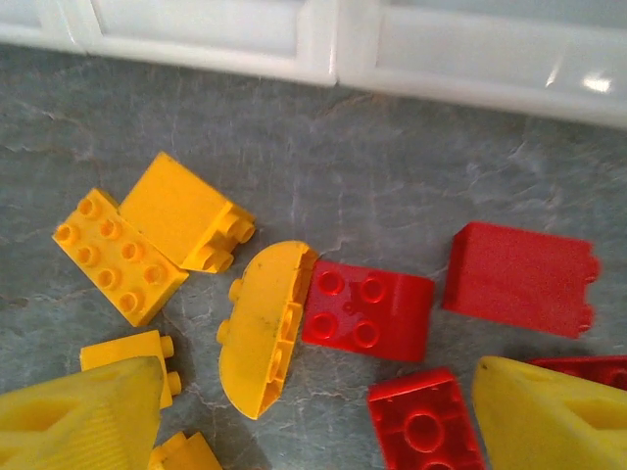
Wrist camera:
(1) Checking: how far is the curved yellow brick located at 263,331 from my camera right now? Roughly is fine. Reply in plain English.
Solution: Roughly 0.14m from the viewpoint.
(2) What's the distance from my viewpoint to point 173,355? Roughly is fine. Reply in plain English.
Solution: It's about 0.17m away.
(3) Verify: point 81,390 has smaller depth from the camera than point 592,301. Reply YES or NO.
Solution: YES
